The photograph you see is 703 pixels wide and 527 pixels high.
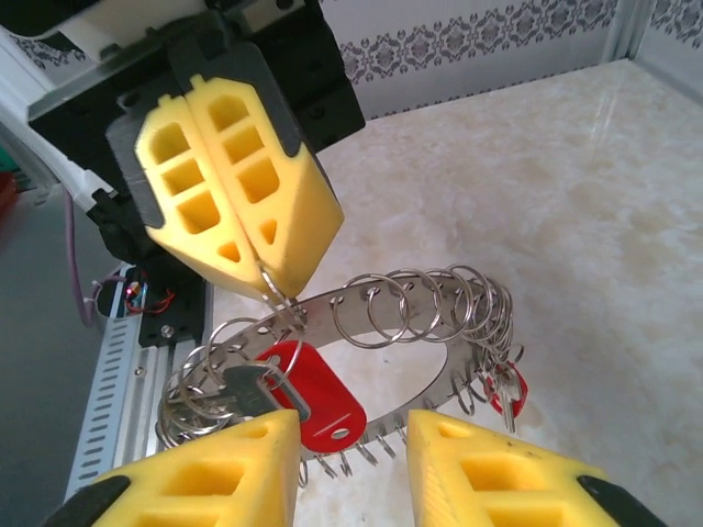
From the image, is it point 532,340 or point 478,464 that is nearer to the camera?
point 478,464

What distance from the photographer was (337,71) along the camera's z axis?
0.535 feet

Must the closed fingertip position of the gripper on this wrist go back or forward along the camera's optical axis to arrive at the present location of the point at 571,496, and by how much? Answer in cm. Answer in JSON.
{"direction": "back", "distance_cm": 3.5}

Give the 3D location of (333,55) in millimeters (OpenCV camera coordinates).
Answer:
(-7, -78, 158)

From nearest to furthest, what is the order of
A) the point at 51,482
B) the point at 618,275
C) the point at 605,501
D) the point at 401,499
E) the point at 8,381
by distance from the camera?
the point at 605,501
the point at 401,499
the point at 51,482
the point at 618,275
the point at 8,381

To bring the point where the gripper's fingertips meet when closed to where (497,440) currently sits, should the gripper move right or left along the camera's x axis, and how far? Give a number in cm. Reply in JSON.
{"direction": "right", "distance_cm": 2.4}

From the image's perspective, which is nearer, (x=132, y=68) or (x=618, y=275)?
(x=132, y=68)

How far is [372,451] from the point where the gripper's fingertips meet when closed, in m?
0.300

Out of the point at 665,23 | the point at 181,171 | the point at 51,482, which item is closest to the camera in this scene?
the point at 181,171

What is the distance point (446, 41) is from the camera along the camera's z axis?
2.317 feet

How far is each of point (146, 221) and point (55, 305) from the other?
0.532 metres

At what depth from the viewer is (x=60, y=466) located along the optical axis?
400 mm

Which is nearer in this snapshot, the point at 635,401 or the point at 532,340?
the point at 635,401

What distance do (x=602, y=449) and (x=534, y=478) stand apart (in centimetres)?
34.4

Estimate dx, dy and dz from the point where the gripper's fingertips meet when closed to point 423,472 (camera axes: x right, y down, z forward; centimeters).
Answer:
(1.2, 0.1, -1.8)

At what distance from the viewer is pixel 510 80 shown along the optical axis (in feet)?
2.552

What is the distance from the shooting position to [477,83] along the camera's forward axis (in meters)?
0.769

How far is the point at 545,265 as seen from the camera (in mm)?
467

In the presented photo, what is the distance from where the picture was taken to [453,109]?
27.43 inches

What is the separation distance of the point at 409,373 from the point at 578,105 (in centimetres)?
51.4

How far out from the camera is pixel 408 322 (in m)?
0.131

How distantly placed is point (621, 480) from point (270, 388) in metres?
0.331

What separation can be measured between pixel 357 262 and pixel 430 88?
41.9 centimetres

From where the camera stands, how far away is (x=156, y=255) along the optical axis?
18.53 inches

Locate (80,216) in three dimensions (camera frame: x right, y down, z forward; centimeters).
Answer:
(-41.9, -7.9, 66.2)

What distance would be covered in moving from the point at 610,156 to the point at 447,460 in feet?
2.036

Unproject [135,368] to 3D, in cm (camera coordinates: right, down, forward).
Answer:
(-23.1, 10.7, 45.8)
